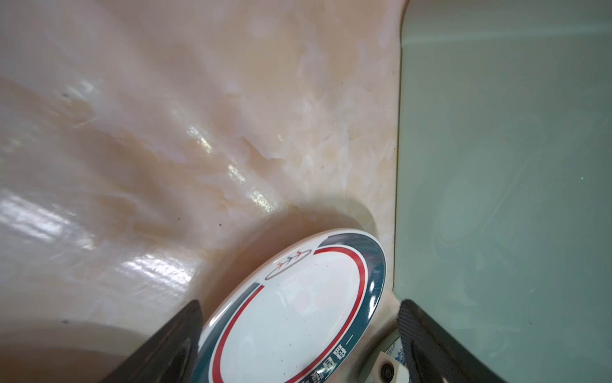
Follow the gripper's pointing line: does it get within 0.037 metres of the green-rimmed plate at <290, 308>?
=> nope
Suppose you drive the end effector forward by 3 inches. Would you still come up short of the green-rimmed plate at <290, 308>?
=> nope
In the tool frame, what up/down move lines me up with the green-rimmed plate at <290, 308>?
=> 0.069 metres down
